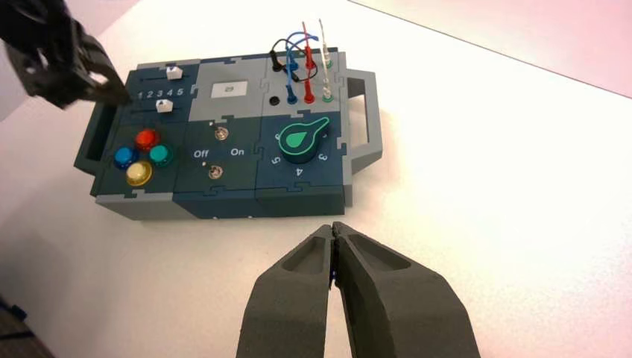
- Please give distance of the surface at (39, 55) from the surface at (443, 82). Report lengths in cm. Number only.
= 49.5
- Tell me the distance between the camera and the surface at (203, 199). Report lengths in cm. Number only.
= 36.4
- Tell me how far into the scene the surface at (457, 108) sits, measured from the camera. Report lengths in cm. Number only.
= 47.2
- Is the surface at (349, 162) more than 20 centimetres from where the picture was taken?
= yes
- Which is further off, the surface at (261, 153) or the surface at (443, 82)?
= surface at (443, 82)
